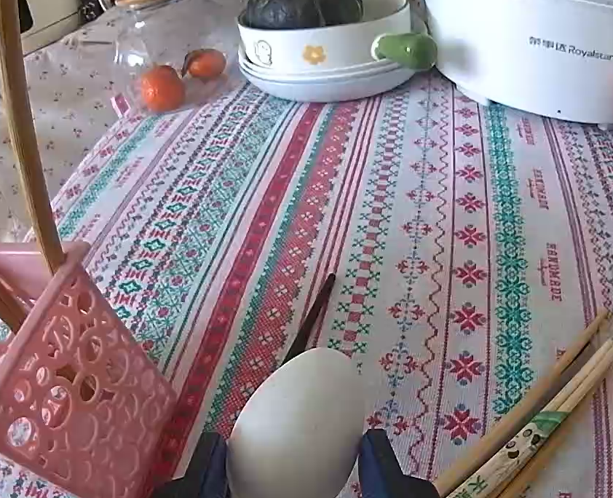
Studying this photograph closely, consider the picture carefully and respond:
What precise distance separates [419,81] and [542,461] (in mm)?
332

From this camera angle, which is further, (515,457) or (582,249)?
(582,249)

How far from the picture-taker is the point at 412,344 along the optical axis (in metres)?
0.201

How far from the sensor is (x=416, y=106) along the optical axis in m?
0.348

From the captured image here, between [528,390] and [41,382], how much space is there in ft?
0.627

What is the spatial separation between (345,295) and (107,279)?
0.148 meters

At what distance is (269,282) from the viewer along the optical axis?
0.240 m

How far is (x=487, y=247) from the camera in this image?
236 mm

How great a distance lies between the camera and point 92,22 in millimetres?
498

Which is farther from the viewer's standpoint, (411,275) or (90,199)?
(90,199)

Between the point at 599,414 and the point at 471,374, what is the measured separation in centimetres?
6.5

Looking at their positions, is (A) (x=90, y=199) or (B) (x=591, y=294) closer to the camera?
(B) (x=591, y=294)

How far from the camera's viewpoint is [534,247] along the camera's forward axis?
0.759ft

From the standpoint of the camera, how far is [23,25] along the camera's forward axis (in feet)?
1.486

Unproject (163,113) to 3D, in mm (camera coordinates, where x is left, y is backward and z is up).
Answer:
(138, -414, 137)

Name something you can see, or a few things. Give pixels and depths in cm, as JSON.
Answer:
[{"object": "pink basket", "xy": [35, 371], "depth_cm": 11.4}]

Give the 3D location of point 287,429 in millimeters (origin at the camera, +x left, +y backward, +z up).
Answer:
(4, -103, -44)

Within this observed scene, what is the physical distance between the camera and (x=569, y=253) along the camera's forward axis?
0.225 meters
